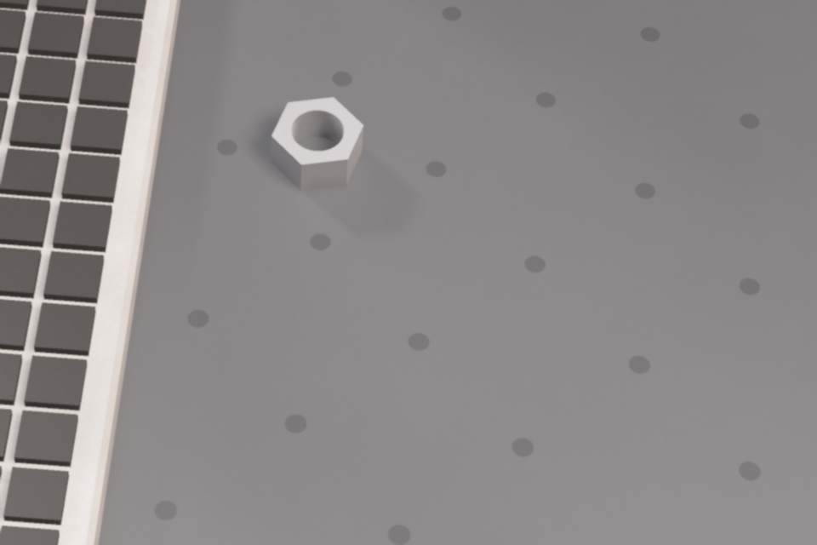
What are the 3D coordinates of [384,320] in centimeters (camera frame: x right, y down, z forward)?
(-0.7, 1.5, 71.9)

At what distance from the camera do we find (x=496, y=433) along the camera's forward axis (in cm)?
69.7

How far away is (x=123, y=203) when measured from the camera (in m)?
0.721

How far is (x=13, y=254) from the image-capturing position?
2.310ft

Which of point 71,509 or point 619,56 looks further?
point 619,56

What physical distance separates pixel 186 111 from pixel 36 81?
5.0cm

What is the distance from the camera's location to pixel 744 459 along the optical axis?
697 millimetres

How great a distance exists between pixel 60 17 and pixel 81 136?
0.051 m

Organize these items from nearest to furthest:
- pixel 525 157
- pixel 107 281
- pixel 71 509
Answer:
pixel 71 509, pixel 107 281, pixel 525 157

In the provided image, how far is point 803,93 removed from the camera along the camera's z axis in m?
0.783

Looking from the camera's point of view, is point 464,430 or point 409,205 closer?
point 464,430

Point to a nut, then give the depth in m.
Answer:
[322,125], 0.755 m

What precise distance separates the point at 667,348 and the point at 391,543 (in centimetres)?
11.0

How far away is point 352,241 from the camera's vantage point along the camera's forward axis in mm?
736

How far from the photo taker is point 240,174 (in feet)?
2.457

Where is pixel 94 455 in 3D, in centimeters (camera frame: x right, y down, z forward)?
(-9.0, 5.2, 66.8)

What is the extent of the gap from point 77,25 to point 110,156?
0.183 feet

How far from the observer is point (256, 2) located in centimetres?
79.2
